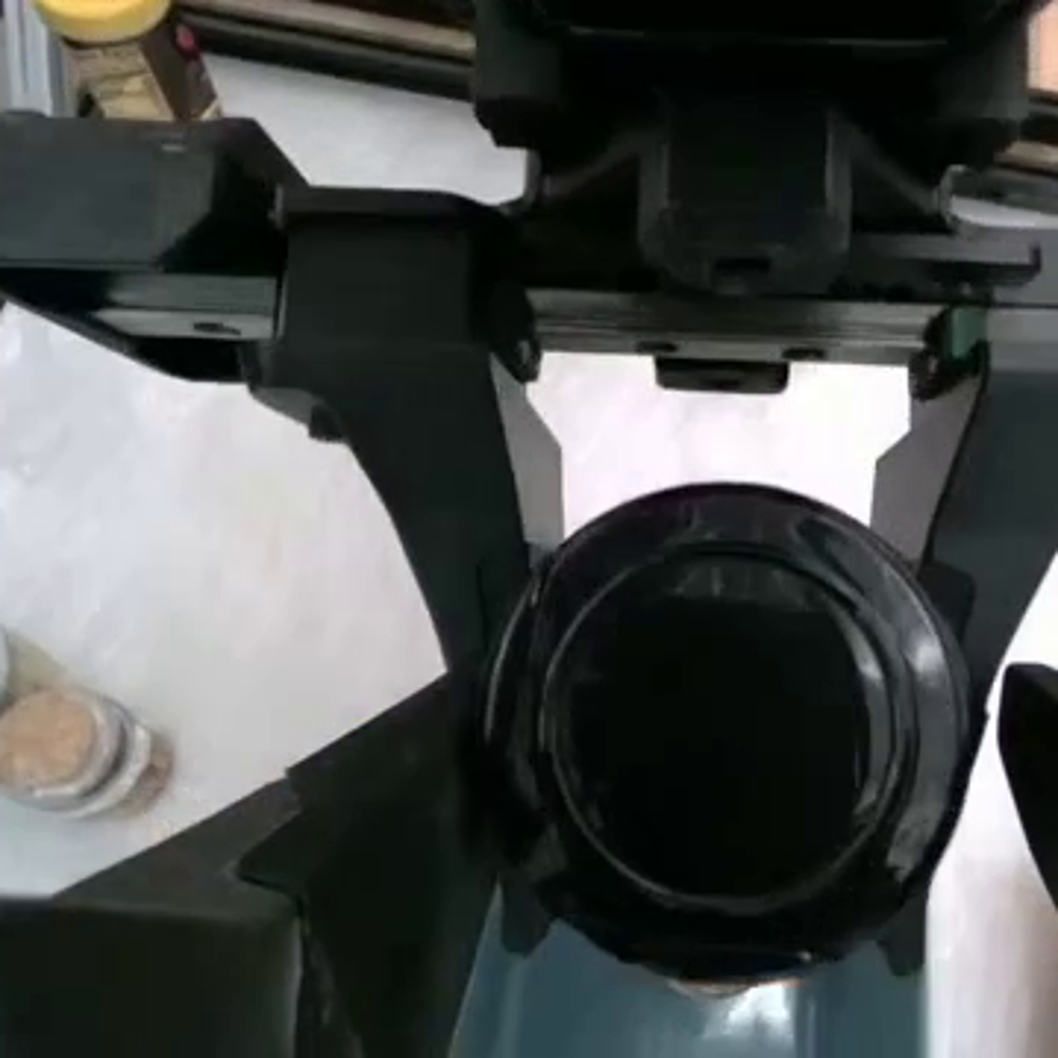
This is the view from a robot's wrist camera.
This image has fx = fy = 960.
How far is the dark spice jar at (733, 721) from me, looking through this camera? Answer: About 3.4 inches
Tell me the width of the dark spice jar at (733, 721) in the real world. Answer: About 1.8 inches
